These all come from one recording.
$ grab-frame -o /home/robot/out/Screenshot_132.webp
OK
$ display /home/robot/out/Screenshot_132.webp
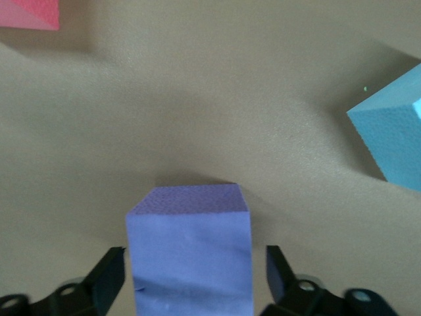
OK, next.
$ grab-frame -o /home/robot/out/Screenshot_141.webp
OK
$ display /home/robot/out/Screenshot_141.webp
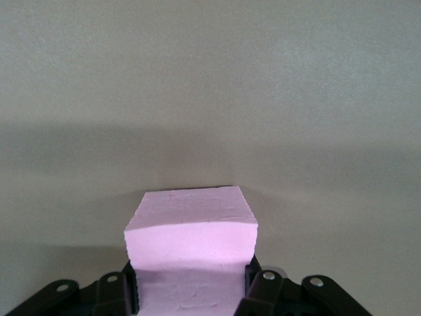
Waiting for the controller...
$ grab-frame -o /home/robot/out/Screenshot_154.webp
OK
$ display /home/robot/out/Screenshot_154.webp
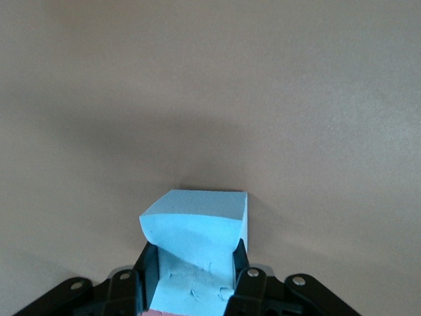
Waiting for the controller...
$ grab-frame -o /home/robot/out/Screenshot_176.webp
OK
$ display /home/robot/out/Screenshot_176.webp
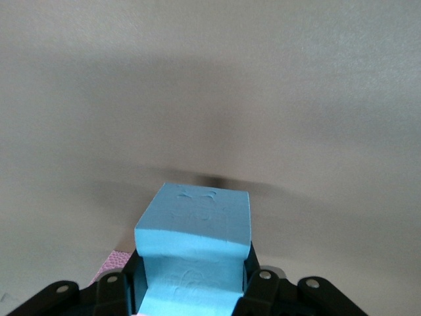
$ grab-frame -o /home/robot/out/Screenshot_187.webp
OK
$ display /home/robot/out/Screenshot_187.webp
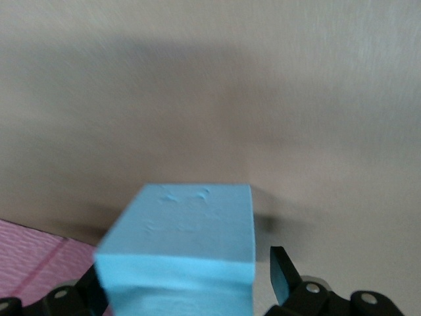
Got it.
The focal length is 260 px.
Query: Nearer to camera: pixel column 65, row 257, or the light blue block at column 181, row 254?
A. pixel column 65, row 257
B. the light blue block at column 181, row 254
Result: B. the light blue block at column 181, row 254
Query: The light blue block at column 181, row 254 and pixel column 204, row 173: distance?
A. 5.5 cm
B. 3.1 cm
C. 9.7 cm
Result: A. 5.5 cm
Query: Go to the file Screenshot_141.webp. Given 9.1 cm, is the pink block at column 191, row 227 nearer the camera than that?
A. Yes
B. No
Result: B. No
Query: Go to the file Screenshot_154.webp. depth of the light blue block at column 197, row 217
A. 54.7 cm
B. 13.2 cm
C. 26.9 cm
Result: B. 13.2 cm
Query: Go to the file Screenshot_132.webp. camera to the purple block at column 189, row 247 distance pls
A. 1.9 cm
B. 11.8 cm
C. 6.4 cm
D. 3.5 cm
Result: B. 11.8 cm
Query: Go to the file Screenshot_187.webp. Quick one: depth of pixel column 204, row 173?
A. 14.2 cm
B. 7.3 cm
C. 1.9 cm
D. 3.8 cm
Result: A. 14.2 cm
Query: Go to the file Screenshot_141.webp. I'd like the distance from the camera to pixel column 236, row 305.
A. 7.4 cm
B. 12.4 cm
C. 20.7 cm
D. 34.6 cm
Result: B. 12.4 cm
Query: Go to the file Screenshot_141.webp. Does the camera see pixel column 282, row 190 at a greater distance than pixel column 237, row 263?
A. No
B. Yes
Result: B. Yes
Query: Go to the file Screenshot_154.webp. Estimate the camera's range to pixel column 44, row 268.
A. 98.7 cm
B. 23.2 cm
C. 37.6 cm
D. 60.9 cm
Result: B. 23.2 cm
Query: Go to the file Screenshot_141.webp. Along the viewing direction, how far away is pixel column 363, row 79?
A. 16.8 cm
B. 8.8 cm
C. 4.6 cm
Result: A. 16.8 cm
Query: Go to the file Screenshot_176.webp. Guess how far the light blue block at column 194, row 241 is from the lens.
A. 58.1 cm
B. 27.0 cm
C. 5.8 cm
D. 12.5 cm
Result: D. 12.5 cm
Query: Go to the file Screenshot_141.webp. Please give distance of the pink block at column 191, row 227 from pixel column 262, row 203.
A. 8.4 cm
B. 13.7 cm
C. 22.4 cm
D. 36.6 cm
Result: A. 8.4 cm
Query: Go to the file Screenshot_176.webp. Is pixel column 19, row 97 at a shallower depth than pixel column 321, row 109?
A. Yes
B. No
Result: B. No
